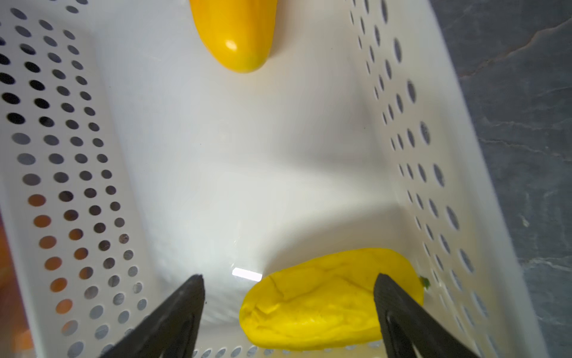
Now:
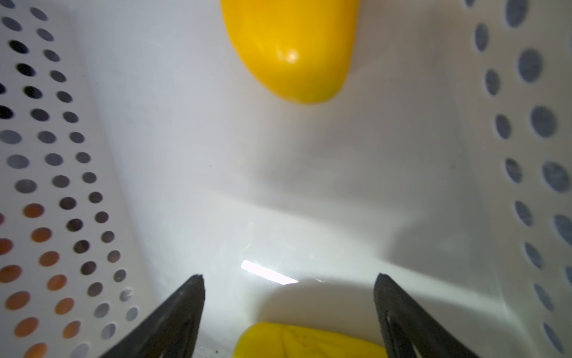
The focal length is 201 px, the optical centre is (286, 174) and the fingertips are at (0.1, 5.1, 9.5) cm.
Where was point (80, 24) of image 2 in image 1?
[101, 42]
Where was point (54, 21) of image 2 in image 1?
[80, 40]
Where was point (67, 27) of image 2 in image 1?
[90, 46]
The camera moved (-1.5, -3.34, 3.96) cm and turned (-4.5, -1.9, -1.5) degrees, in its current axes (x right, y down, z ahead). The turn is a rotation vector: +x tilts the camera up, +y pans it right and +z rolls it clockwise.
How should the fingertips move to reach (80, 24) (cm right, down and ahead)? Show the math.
Same point in image 1: (101, 42)
Lens distortion: small
Without the rotation = (101, 42) rotated by (4.5, 1.9, 1.5) degrees = (107, 18)
Shift in x = 107 − 80 = 27 px
Pixels from centre = 107 − 286 = -179 px
Depth = (focal length × move right − pixels from centre × move ahead) ÷ shift = (201 × (-1.5) − (-179) × 3.96) ÷ 27 = (-301.5 − (-708.84)) ÷ 27 = 407.34 ÷ 27 = 15.1 cm
Right of the camera ≈ -15.6 cm
Down from the camera ≈ -10.6 cm
Offset = (right, down, depth) − fingertips = (-15.6, -10.6, 15.1) − (0.1, 5.1, 9.5) = (-15.7, -15.7, 5.6) cm
Between the fingers? no
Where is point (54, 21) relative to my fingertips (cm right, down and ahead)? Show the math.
Same point in image 1: (80, 40)
Lens distortion: small
Without the rotation = (80, 40) rotated by (4.5, 1.9, 1.5) degrees = (86, 15)
Shift in x = 86 − 54 = 32 px
Pixels from centre = 86 − 286 = -200 px
Depth = (focal length × move right − pixels from centre × move ahead) ÷ shift = (201 × (-1.5) − (-200) × 3.96) ÷ 32 = (-301.5 − (-792)) ÷ 32 = 490.5 ÷ 32 = 15.3 cm
Right of the camera ≈ -17.8 cm
Down from the camera ≈ -10.9 cm
Offset = (right, down, depth) − fingertips = (-17.8, -10.9, 15.3) − (0.1, 5.1, 9.5) = (-17.9, -16.0, 5.8) cm
Between the fingers? no
